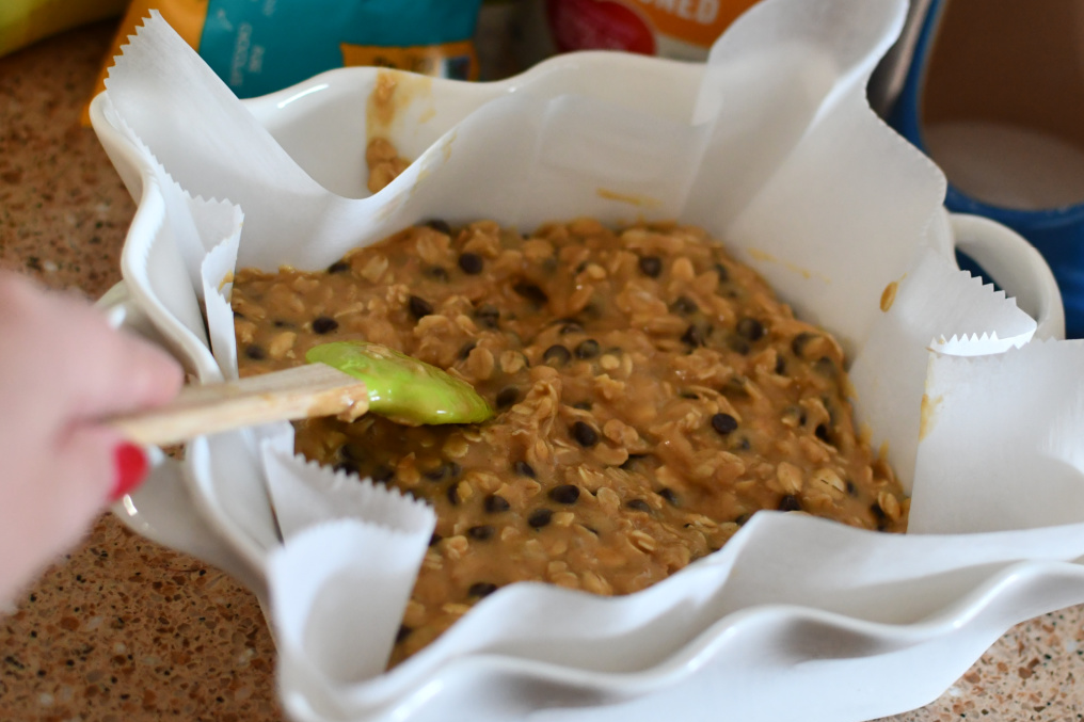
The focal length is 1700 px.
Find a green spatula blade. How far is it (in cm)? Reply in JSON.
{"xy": [404, 384], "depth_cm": 50.4}
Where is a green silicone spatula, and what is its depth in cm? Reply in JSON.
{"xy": [315, 396], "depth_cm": 45.1}
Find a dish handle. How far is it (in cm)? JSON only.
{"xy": [169, 484], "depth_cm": 44.2}
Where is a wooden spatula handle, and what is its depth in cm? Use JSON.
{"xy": [249, 404], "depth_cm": 42.4}
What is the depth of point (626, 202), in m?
0.627
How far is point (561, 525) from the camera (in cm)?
49.9
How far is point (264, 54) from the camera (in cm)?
64.0
